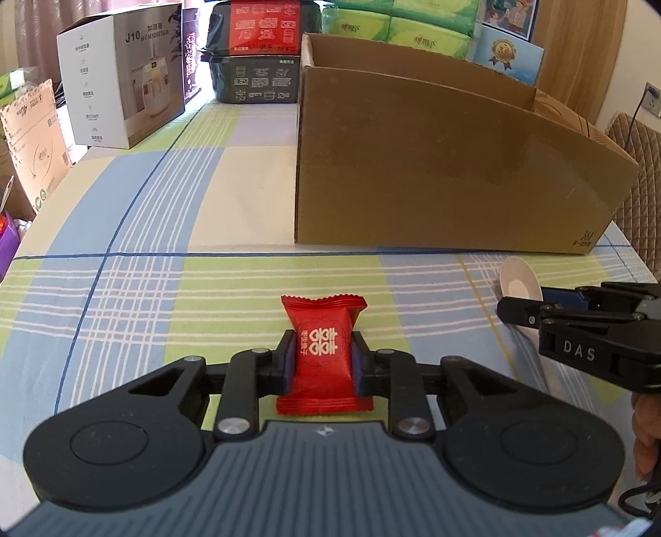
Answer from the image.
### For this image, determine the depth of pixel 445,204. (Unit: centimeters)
Maybe 20 cm.

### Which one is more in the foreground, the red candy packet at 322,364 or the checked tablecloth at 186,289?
The red candy packet is in front.

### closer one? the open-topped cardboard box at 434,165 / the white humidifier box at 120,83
That's the open-topped cardboard box.

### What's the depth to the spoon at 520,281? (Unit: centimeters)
Around 21 cm.

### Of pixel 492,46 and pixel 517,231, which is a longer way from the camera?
Pixel 492,46, by depth.

